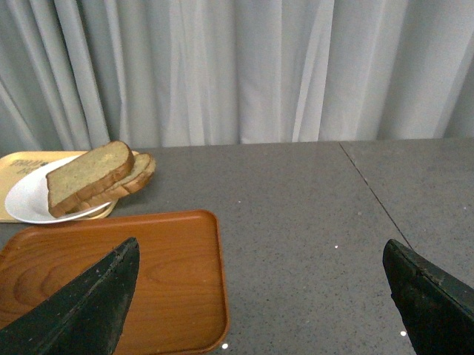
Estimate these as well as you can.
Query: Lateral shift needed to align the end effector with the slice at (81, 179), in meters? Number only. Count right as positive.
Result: -0.254
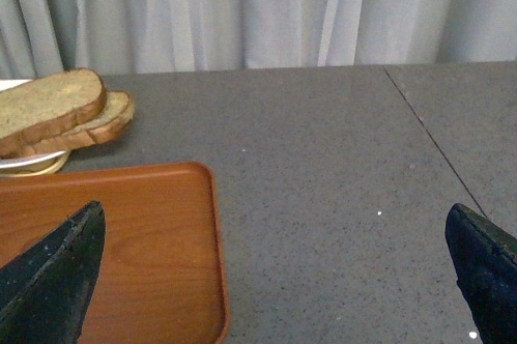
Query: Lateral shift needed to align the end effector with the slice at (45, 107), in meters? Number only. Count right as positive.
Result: -0.235
